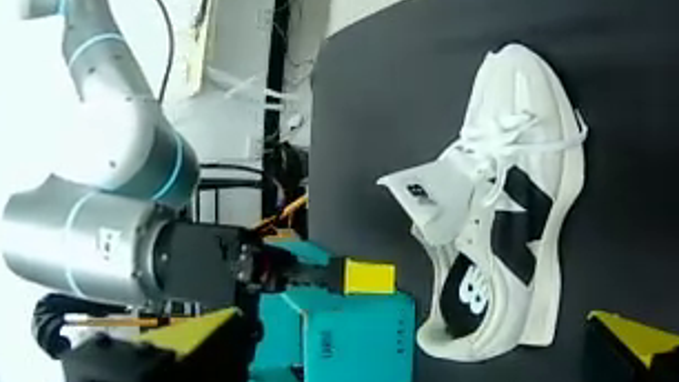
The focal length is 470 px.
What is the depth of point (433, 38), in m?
0.584
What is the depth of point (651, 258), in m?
0.328
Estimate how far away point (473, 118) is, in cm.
40.9
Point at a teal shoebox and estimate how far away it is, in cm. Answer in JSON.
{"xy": [331, 372], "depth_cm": 52.3}
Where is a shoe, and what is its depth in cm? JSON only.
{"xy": [489, 205], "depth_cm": 36.8}
